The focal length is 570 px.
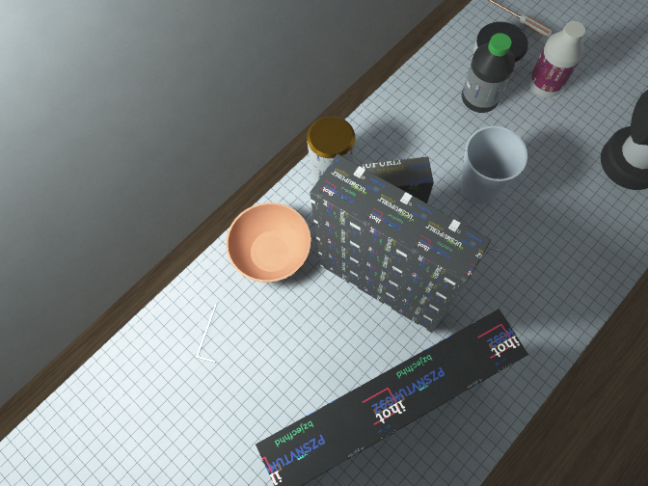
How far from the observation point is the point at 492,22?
0.982 m

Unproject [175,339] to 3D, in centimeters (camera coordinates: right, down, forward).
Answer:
(-20.8, 13.6, 81.5)

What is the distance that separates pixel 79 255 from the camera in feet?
4.162

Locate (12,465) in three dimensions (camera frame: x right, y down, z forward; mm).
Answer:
(-405, 289, 768)

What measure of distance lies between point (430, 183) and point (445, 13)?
1.326 m

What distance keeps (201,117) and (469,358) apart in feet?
2.890

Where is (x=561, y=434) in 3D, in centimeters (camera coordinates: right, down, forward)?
(58.1, 46.8, 136.9)

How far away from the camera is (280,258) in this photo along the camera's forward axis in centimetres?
84.5

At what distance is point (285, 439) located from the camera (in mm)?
577

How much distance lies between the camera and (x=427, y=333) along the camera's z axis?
80.2 centimetres

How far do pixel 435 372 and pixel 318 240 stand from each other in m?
0.235

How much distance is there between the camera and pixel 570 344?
2.586ft

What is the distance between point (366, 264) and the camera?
70.4 centimetres

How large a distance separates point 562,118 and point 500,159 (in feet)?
0.536

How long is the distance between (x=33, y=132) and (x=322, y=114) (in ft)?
2.989

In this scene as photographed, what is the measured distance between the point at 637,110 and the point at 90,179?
958mm

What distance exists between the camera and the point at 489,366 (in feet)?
1.942

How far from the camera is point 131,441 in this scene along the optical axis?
0.771m
